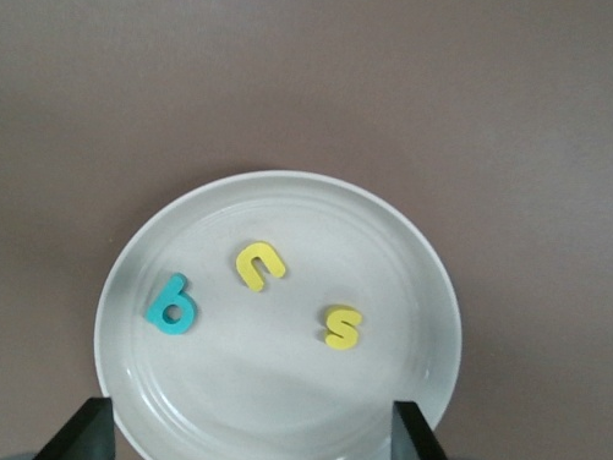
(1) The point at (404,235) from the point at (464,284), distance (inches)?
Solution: 2.3 inches
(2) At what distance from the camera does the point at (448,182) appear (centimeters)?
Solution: 26.7 centimeters
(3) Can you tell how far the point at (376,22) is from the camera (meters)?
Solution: 0.249 meters
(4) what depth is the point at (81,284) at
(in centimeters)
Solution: 26.6 centimeters
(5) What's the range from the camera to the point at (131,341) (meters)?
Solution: 0.263 meters
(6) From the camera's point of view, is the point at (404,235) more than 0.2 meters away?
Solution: Yes
